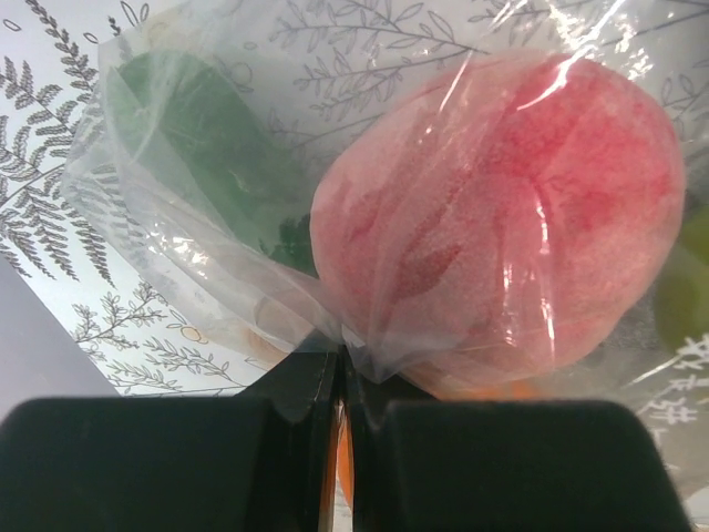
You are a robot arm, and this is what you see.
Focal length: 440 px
pixel 402,54 distance to camera - 0.117 metres
estimated 3D distance, pixel 389,33 to pixel 316,319 - 0.081 metres
depth reading for pixel 143,48 - 0.128 metres
pixel 389,33 camera range - 0.114 metres
pixel 312,23 camera distance - 0.116 metres
camera depth of pixel 316,319 - 0.128 metres
viewer distance to pixel 223,201 - 0.150 metres
pixel 37,83 z distance from camera - 0.141 metres
